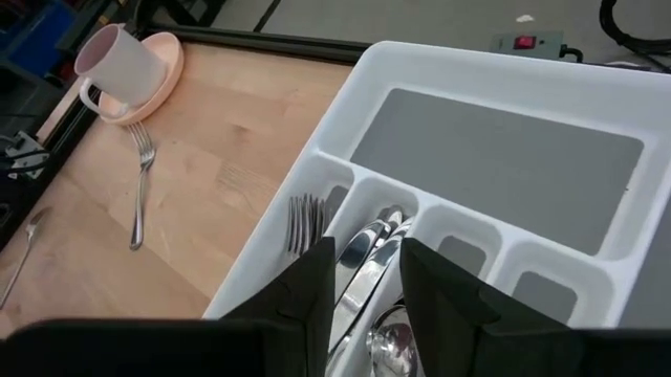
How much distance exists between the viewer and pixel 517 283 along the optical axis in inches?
9.31

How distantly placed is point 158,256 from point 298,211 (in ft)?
0.706

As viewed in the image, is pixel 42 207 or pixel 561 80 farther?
pixel 42 207

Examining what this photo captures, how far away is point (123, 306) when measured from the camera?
401 millimetres

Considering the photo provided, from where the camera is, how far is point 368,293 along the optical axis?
0.257 metres

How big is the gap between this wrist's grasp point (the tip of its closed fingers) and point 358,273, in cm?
16.7

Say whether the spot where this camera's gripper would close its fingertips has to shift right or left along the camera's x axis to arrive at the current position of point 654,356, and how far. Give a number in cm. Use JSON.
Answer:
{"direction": "right", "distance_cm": 2.3}

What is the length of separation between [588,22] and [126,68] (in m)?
1.450

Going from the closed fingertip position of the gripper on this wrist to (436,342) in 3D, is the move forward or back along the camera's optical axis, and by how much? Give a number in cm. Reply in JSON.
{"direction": "back", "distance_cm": 3.0}

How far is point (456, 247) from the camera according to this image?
10.37 inches

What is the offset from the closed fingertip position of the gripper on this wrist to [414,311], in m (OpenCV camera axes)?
(0.011, 0.014, -0.017)

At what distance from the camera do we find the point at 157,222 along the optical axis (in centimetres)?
43.4

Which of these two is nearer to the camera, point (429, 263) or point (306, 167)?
point (429, 263)

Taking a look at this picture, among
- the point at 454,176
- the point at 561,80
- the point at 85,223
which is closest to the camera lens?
the point at 561,80

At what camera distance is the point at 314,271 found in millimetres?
77

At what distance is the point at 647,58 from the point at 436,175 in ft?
4.114

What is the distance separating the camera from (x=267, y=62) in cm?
46.7

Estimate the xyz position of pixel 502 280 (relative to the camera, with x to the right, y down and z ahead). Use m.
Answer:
(0.109, 0.059, 0.222)

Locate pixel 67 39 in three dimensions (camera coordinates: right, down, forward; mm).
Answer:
(-1582, -889, 1980)

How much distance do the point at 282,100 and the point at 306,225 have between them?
0.627ft

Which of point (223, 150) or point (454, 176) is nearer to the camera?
point (454, 176)

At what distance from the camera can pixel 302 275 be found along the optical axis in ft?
0.246

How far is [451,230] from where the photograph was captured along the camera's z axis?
0.870 feet

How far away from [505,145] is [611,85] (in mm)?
77

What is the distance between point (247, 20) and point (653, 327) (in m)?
2.495

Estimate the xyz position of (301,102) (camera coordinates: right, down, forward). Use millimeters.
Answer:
(-42, -105, 407)

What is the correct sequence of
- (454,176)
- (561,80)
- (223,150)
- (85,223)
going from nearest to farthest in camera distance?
(561,80)
(454,176)
(223,150)
(85,223)
